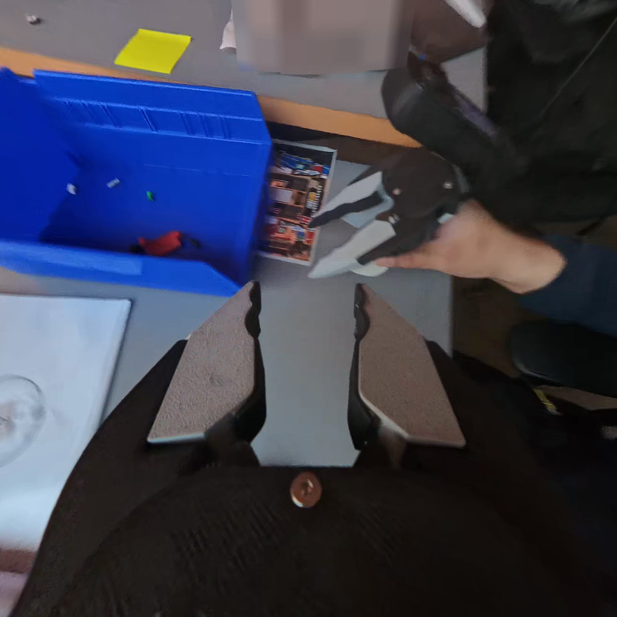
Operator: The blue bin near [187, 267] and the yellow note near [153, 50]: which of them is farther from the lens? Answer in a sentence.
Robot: Of the pair the blue bin near [187, 267] and the yellow note near [153, 50], the one farther out is the yellow note.
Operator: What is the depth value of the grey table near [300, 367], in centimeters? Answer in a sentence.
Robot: The grey table near [300, 367] sits 28.2cm from the camera.
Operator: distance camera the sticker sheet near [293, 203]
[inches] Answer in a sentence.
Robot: Seen from the camera, the sticker sheet near [293, 203] lies at a depth of 14.0in.
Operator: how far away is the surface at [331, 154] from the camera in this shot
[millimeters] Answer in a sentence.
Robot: The z-distance from the camera to the surface at [331, 154] is 387mm.
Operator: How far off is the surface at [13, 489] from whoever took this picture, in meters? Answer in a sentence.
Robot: From where the picture was taken, the surface at [13, 489] is about 0.236m away.
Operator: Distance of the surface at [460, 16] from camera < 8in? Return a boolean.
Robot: false
